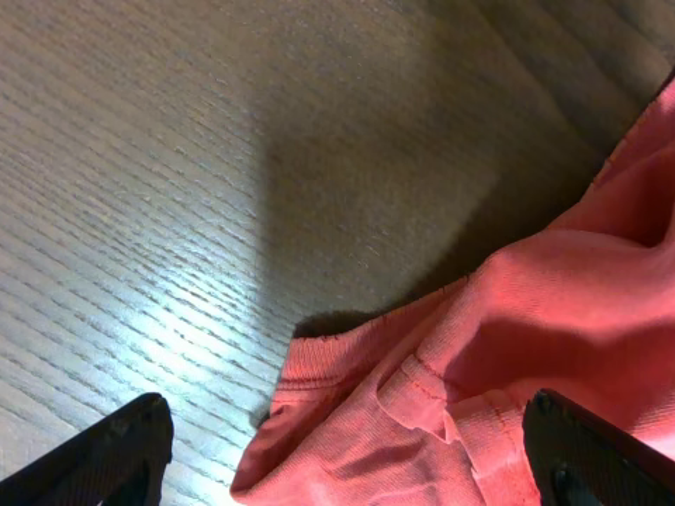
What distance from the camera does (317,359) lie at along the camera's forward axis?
0.157 metres

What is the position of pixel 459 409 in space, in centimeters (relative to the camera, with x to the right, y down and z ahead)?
(3.9, 5.0, 14.4)

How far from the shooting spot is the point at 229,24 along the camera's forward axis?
14.0 centimetres

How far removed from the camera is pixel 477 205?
6.00 inches

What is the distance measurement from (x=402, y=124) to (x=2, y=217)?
5.19 inches

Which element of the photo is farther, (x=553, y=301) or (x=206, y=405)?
(x=206, y=405)

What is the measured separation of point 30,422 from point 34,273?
0.174 ft

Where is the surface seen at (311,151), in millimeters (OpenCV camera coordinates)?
(-8, -33, 147)

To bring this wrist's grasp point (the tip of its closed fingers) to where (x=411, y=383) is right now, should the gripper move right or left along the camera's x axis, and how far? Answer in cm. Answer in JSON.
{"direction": "right", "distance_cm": 2.2}

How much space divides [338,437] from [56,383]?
98 mm

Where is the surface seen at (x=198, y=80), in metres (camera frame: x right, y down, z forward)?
(-0.043, -0.054, 0.143)

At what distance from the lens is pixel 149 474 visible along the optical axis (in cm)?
8.6

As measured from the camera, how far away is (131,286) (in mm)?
153

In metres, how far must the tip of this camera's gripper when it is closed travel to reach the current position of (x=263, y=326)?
0.067

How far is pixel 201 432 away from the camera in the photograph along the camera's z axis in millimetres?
162

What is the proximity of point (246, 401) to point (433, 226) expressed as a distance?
0.291 ft

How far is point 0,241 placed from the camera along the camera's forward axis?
0.149 metres

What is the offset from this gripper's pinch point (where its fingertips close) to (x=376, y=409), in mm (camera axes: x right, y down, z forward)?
(12, 19, 58)

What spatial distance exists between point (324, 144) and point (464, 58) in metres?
0.053

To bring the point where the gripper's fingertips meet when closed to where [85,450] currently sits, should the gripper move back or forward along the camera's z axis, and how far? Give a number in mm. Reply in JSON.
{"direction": "back", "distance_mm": 27}

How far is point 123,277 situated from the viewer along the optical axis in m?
0.152

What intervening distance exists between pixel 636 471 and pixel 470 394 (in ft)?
0.292

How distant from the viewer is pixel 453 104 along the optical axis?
0.481 ft
